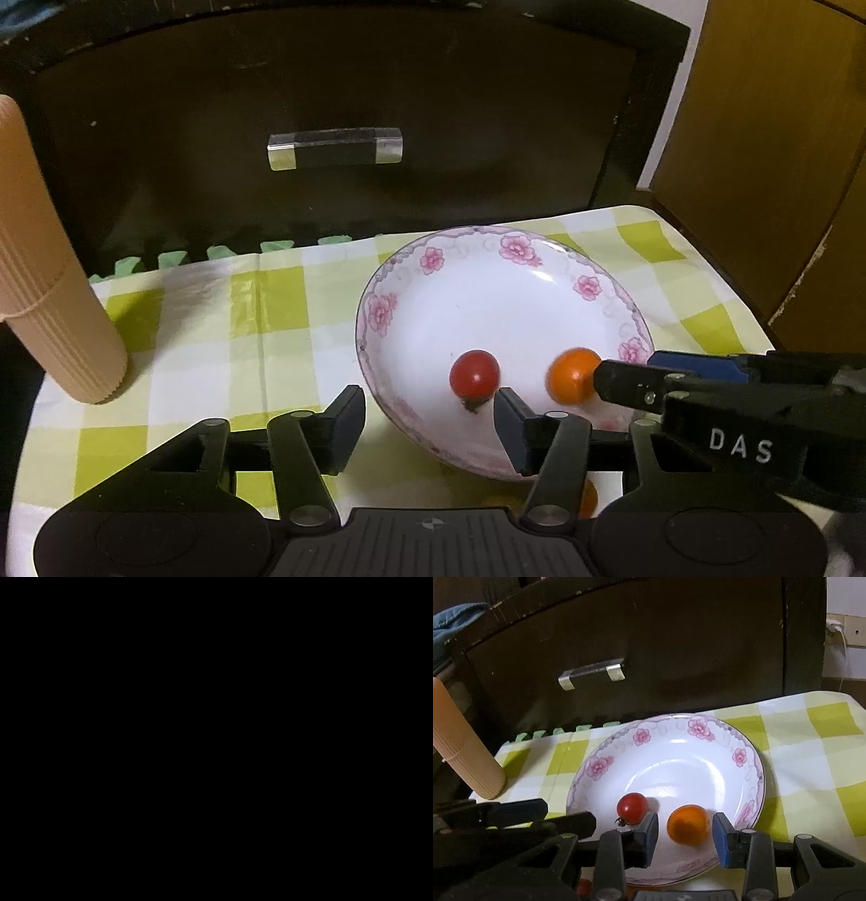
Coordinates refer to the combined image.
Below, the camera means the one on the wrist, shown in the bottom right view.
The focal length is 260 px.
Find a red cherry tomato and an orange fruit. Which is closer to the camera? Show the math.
Red cherry tomato: pixel (632, 803), depth: about 21.9 cm
Orange fruit: pixel (688, 824), depth: about 19.1 cm
Depths: 19.1 < 21.9
Closer: orange fruit
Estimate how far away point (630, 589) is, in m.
0.221
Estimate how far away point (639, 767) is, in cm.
27.6
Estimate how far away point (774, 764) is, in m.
0.247
